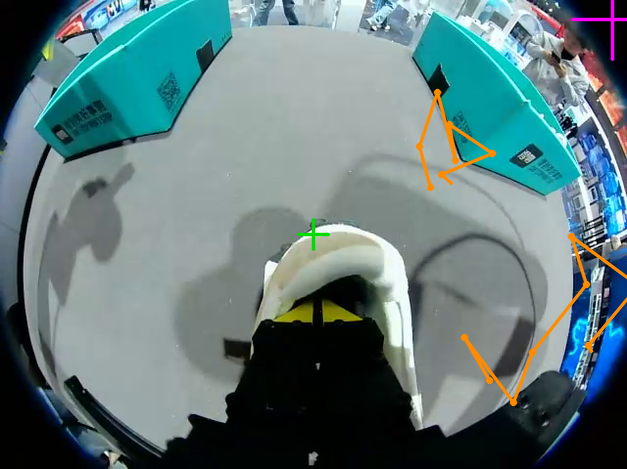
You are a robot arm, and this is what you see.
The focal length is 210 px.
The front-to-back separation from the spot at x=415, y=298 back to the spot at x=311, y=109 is 0.047 m.
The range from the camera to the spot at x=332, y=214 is 0.191 m.
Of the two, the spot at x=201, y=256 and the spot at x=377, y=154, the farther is the spot at x=377, y=154.
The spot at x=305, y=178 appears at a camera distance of 0.198 m.
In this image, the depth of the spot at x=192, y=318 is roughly 0.150 m.
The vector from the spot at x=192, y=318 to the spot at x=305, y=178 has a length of 0.172 m.
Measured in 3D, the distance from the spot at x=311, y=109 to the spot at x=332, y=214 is 0.136 m.
